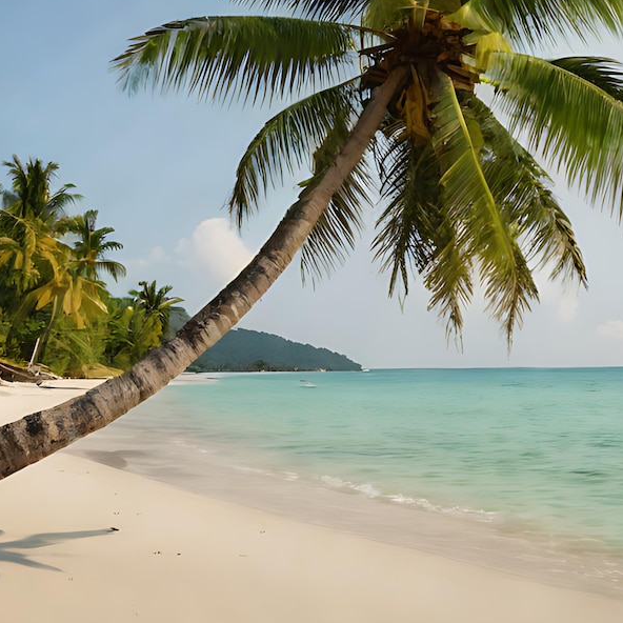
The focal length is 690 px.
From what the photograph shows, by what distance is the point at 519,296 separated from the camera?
5.83 metres

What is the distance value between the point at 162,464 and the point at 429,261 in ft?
17.6

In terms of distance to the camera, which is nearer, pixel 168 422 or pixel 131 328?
pixel 168 422

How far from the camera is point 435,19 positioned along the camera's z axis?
528 cm

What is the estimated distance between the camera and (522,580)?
4.74 m

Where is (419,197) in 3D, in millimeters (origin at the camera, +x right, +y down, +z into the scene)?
(1152, -1219, 7349)

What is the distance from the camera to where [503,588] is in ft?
14.7

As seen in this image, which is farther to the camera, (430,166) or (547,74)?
(430,166)

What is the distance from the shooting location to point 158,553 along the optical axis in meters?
4.79

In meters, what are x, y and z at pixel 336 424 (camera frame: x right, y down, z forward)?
(0.76, 3.46, 21.02)

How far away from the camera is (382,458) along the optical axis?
13.0 metres

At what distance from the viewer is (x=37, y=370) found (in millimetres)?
29359

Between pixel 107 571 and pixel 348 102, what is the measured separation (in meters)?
4.54

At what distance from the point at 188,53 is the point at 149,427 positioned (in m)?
13.1

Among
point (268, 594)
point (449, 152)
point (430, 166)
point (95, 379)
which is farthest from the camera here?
point (95, 379)

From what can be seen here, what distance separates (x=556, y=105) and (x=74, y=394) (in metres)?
24.5

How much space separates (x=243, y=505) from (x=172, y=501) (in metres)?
0.83

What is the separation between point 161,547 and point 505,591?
94.2 inches

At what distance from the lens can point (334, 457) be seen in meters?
12.9

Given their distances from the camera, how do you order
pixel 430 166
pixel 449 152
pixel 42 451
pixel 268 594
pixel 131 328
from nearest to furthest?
pixel 42 451
pixel 268 594
pixel 449 152
pixel 430 166
pixel 131 328

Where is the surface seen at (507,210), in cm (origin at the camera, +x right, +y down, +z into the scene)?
(174, -89, 611)

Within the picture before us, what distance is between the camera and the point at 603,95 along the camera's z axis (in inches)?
201
